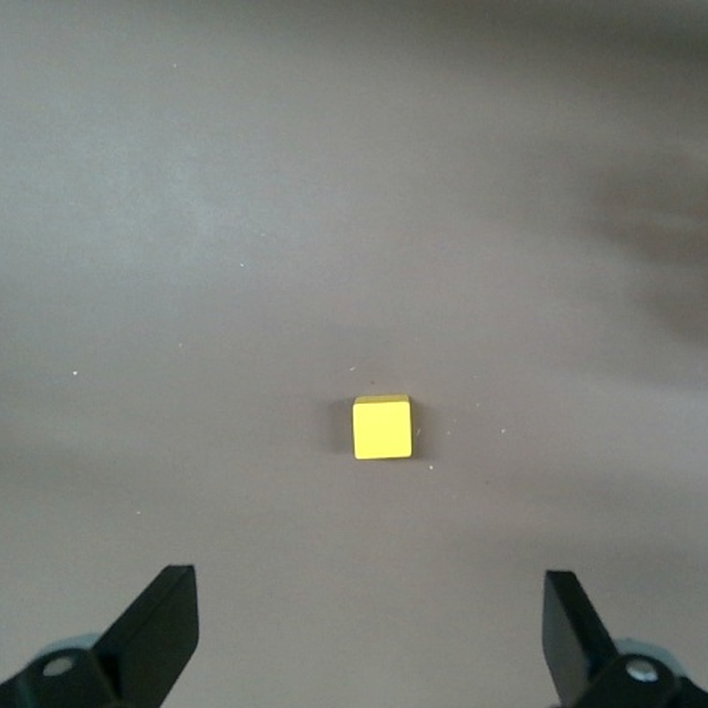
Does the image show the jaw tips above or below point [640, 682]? above
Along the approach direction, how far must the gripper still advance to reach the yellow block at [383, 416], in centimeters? about 35.3 cm
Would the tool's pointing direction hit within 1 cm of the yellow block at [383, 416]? no
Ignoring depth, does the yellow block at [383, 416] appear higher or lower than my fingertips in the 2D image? higher
